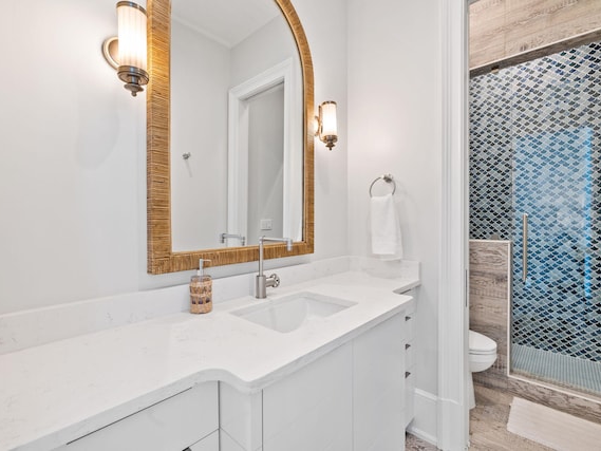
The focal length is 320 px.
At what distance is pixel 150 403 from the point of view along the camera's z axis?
25.9 inches

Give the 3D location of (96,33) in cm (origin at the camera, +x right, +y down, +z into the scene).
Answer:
(-64, -61, 99)

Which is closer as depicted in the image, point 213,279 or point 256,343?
point 256,343

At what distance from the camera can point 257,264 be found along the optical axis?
58.7 inches

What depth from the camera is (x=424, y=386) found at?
164 cm

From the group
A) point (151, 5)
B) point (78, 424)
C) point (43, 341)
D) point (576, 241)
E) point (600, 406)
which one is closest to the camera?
point (78, 424)

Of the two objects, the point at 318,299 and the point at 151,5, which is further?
the point at 318,299

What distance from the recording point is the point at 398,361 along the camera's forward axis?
132 cm

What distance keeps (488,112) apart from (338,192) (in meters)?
1.72

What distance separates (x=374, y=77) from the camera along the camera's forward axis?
186 cm

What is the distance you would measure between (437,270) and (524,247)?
131 centimetres

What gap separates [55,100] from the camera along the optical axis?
917 mm

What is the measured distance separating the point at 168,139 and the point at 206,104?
241mm

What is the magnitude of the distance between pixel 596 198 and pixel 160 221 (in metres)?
2.92

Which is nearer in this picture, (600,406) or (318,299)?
(318,299)

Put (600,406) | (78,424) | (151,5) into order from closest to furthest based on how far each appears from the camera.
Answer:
(78,424)
(151,5)
(600,406)

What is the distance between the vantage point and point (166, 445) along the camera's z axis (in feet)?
2.29

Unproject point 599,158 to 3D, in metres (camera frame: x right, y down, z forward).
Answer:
(2.15, -0.48, 2.29)

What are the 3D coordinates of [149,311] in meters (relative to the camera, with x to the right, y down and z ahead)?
(-0.53, 0.30, 1.10)

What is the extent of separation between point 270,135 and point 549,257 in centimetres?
244

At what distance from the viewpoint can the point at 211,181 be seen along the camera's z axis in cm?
129

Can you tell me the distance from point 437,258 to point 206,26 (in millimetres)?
1489

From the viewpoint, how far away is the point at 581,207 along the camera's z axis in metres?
2.39
